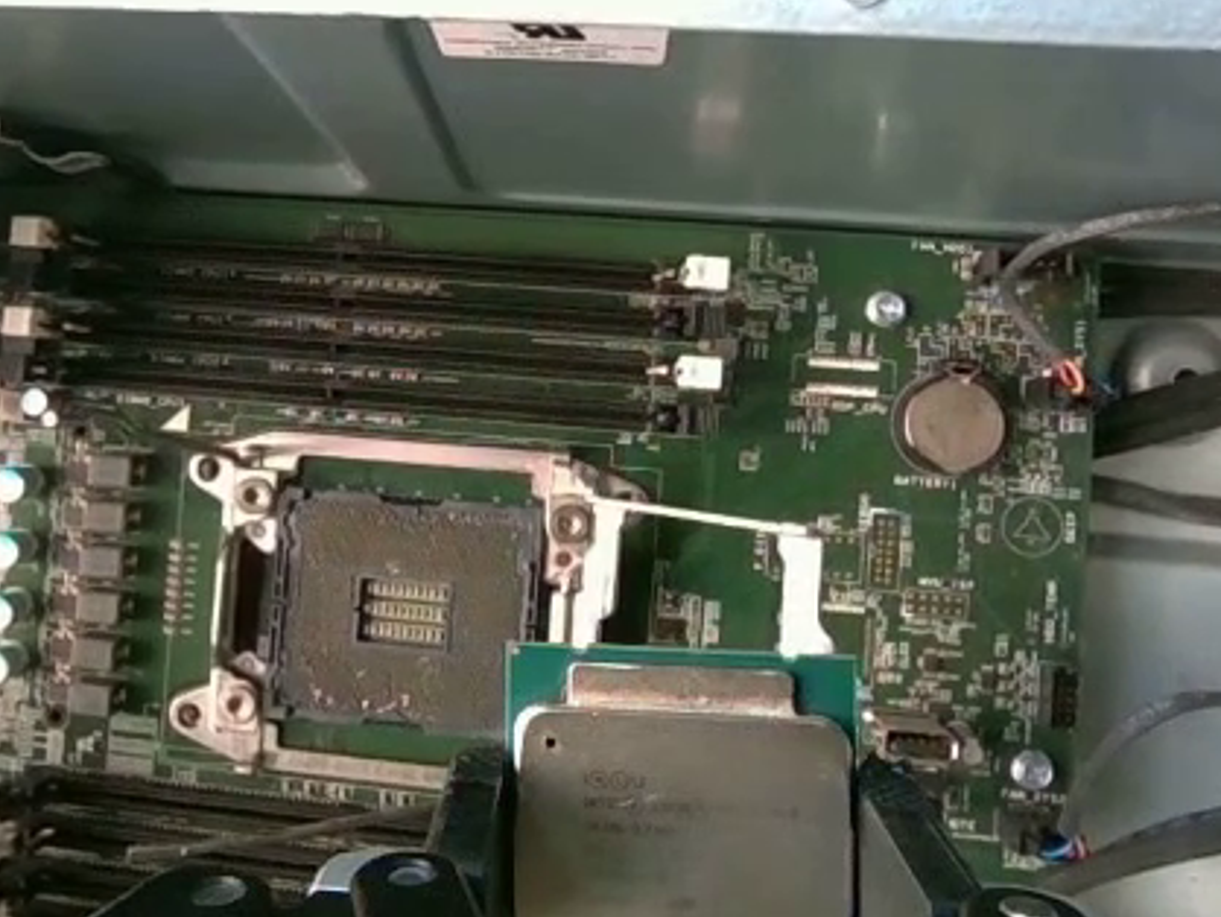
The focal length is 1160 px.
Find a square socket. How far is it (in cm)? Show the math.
Location: (389, 617)
Edges: (277, 601), (530, 622)
Span in pixels = sqrt((530 - 277)^2 + (622 - 601)^2) = 254 px
Physical span: about 5.6 cm
Depth = focal length * physical span / span in pixels = 1160 * 5.6 / 254 = 25.6 cm
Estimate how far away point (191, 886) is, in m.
0.110
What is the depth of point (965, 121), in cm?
17.1
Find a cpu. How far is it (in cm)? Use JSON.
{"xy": [684, 868], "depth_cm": 14.6}
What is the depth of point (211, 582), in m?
0.262
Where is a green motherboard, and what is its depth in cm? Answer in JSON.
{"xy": [883, 573], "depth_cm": 24.4}
